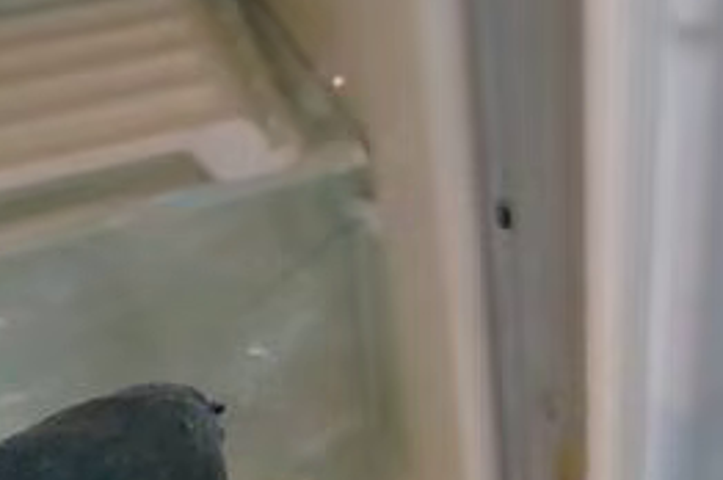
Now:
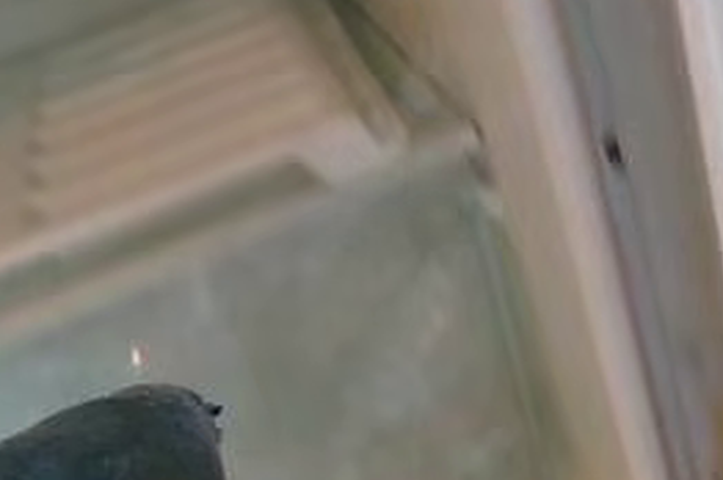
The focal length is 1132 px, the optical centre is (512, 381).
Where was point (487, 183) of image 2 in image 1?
[369, 199]
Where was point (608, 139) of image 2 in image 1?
[501, 205]
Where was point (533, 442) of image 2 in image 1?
[373, 440]
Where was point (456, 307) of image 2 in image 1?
[321, 308]
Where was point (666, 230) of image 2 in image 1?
[540, 287]
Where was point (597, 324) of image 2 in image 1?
[460, 355]
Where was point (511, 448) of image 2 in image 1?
[352, 443]
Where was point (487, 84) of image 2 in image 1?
[389, 116]
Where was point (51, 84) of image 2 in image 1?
out of view
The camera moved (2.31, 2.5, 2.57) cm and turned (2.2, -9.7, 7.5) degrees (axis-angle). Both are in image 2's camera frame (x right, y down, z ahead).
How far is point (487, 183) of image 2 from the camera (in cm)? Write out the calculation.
Same point in image 1: (369, 199)
Lens distortion: small
With the camera's turn undone = (369, 199) rotated by (-2.2, 9.7, -7.5) degrees = (542, 252)
Shift in y = 252 − 183 = 69 px
Pixels from centre = 252 − 381 = -129 px
Depth = (focal length × move down − pixels from centre × move ahead) / shift = (1132 × 2.5 − (-129) × 2.57) / 69 = (2830 − (-331.53)) / 69 = 3161.53 / 69 = 45.8 cm
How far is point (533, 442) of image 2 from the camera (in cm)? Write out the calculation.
Same point in image 1: (373, 440)
Lens distortion: small
With the camera's turn undone = (373, 440) rotated by (-2.2, 9.7, -7.5) degrees = (576, 488)
Shift in y = 488 − 442 = 46 px
Pixels from centre = 488 − 381 = 107 px
Depth = (focal length × move down − pixels from centre × move ahead) / shift = (1132 × 2.5 − 107 × 2.57) / 46 = (2830 − 274.99) / 46 = 2555.01 / 46 = 55.5 cm
